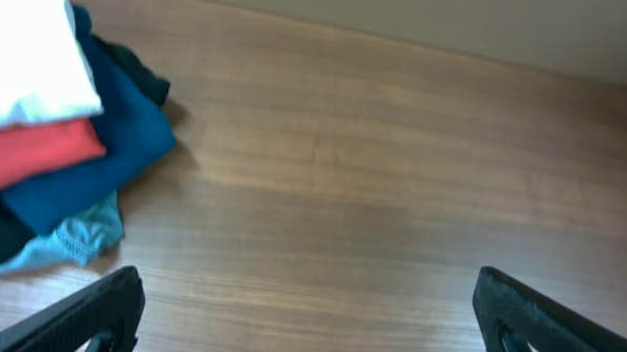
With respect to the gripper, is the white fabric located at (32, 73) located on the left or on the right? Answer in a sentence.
With respect to the fingers, the white fabric located at (32, 73) is located on the left.
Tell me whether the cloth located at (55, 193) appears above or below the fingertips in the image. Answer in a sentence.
The cloth located at (55, 193) appears above the fingertips in the image.
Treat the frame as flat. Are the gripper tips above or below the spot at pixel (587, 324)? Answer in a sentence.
The gripper tips appear above the spot at pixel (587, 324) in the frame.
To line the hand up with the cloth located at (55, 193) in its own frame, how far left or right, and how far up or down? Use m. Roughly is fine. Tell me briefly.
Move 0.25 metres to the left and 0.10 metres down.
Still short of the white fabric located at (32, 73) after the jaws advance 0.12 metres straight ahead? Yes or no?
Yes.
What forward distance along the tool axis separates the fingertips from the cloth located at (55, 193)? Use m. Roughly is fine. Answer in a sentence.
In the gripper's forward direction, the gap from the tips to the cloth located at (55, 193) measures 0.22 metres.
